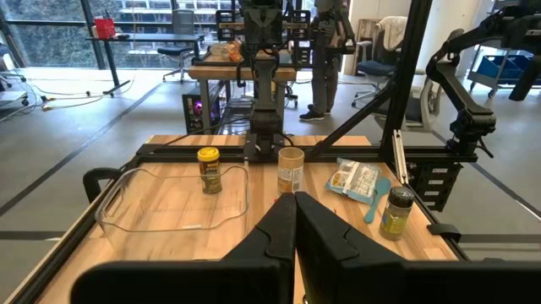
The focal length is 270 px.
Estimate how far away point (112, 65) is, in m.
4.241
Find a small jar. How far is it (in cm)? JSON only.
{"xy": [401, 194], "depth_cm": 50.8}
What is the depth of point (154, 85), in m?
4.575
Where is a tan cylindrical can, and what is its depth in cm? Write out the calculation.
Pixel: (290, 154)
Opposite edges: (278, 169), (302, 170)
Span in the image = sqrt((302 - 278)**2 + (170 - 169)**2) = 24 px
Actual span ~ 5.4 cm
Distance from the camera = focal length * actual span / span in the image = 270 * 5.4 / 24 = 60.8 cm
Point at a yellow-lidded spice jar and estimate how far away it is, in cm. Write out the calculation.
Pixel: (209, 153)
Opposite edges: (207, 147), (210, 193)
Span in the image = sqrt((210 - 207)**2 + (193 - 147)**2) = 46 px
Actual span ~ 11.5 cm
Distance from the camera = focal length * actual span / span in the image = 270 * 11.5 / 46 = 67.5 cm
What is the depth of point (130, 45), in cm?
456.3
